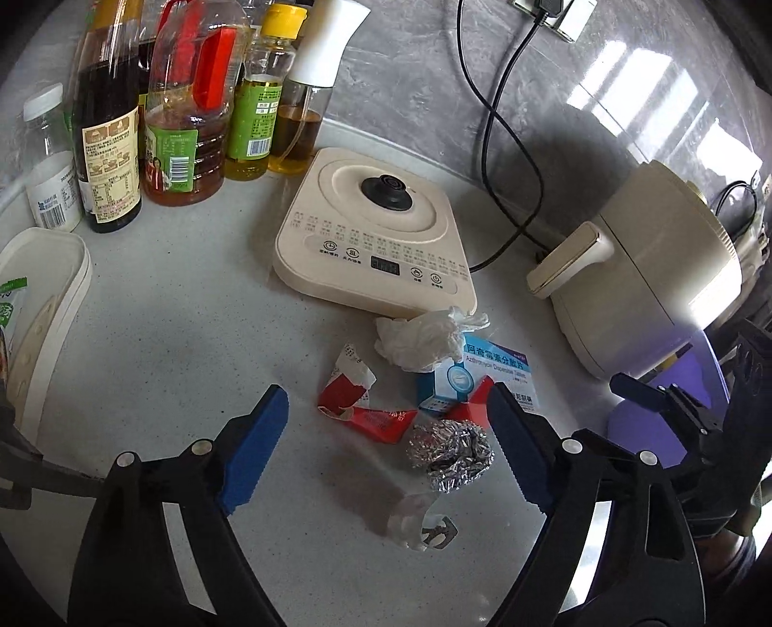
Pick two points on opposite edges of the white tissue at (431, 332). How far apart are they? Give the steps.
Real size ≈ 3.4 cm
Edge pixels: (428, 312), (436, 365)
Size in pixels = √((436 − 428)² + (365 − 312)²) = 54 px
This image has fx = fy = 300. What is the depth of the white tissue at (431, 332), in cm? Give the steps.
Distance = focal length × real size / size in pixels = 300 × 3.4 / 54 = 18.9 cm
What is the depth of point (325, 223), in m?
0.23
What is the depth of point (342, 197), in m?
0.26
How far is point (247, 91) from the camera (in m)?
0.19
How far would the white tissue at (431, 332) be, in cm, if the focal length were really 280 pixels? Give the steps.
Distance = focal length × real size / size in pixels = 280 × 3.4 / 54 = 17.6 cm
